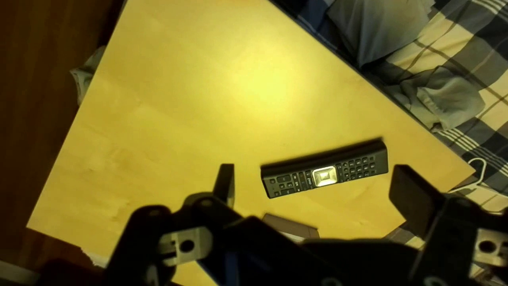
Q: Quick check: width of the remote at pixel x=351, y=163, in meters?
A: It's about 0.048m across.
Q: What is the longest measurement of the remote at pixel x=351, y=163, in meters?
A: Around 0.182m, longest side.
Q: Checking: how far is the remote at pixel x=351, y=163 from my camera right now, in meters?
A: Around 0.421m.
